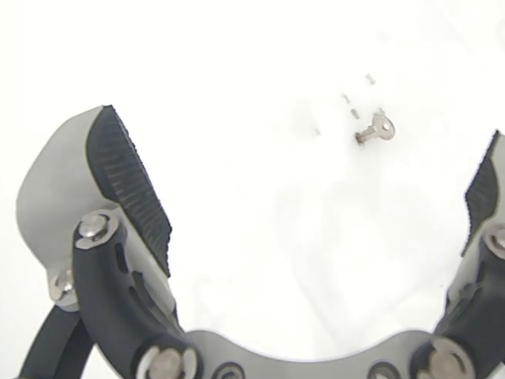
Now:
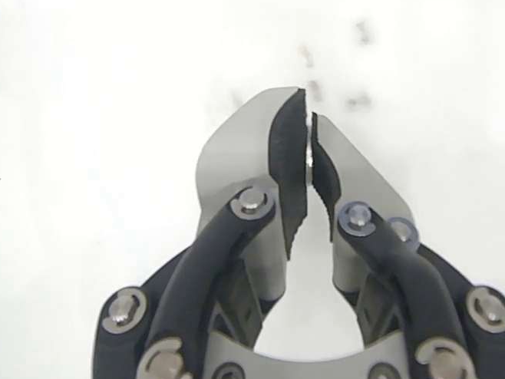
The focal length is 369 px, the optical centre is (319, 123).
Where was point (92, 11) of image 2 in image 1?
[237, 110]
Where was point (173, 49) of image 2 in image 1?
[283, 116]
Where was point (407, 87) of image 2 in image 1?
[408, 96]
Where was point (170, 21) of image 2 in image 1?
[279, 102]
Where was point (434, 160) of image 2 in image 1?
[437, 129]
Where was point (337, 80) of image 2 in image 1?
[371, 104]
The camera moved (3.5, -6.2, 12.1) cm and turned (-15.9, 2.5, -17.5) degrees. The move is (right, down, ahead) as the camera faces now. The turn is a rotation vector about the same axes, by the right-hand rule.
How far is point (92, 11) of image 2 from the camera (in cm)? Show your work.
Match in image 1: (237, 110)
Lens distortion: too large to triangulate
Depth: about 14.9 cm
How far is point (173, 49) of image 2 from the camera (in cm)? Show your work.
Match in image 1: (283, 116)
Lens distortion: small
Without the rotation = (283, 116) rotated by (15.9, -2.5, 17.5) degrees = (285, -2)
Shift in x = 285 - 173 = 112 px
Pixels from centre = 285 - 319 = -34 px
Depth = (focal length * move right - pixels from centre * move ahead) / shift = (369 * 3.5 - (-34) * 12.1) / 112 = (1291.5 - (-411.4)) / 112 = 1702.9 / 112 = 15.2 cm
